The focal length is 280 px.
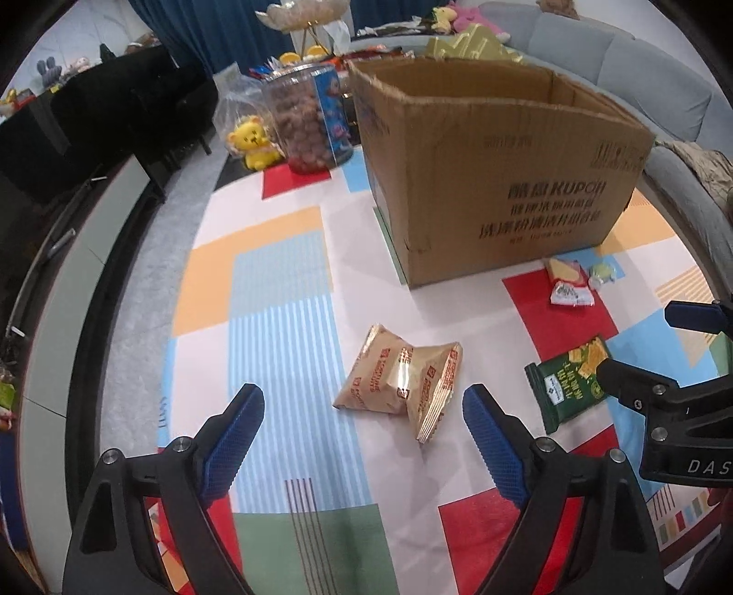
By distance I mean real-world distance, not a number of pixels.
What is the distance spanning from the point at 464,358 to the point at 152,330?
3.349ft

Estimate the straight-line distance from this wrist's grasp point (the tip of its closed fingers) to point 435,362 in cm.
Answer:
5.3

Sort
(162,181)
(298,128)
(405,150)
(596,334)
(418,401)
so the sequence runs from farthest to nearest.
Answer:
(162,181), (298,128), (596,334), (418,401), (405,150)

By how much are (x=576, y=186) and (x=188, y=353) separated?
0.358 meters

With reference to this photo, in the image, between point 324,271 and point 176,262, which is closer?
point 324,271

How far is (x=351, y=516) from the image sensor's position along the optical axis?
149mm

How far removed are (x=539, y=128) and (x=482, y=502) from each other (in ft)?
0.746

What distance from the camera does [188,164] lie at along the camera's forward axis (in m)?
1.529

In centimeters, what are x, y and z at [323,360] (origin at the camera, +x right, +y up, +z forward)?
(-3.0, -3.7, 20.9)

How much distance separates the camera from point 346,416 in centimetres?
18.6

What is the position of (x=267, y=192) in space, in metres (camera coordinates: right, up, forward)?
(-0.129, 0.159, 0.340)

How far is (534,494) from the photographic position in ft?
0.162

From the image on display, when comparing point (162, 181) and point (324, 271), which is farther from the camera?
point (162, 181)

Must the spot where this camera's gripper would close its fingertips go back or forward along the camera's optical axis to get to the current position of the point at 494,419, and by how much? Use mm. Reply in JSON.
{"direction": "back", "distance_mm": 47}

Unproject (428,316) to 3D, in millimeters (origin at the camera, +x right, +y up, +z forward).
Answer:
(50, -4, 215)

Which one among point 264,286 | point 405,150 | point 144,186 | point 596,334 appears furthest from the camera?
point 144,186

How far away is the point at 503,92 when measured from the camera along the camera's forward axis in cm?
19.9

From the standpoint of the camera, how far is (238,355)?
0.222 metres

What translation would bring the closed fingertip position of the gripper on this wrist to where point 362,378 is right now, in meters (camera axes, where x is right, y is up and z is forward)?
(0.000, -0.007, 0.039)

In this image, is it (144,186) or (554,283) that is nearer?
(554,283)

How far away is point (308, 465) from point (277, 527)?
0.055 meters

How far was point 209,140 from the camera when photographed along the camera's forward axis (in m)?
1.684

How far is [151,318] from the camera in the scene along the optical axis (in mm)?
826

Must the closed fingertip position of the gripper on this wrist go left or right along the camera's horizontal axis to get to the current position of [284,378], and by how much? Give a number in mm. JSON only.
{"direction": "left", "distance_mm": 60}

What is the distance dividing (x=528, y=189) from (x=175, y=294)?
1.061 meters

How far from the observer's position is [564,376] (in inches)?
6.28

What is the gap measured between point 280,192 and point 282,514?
351mm
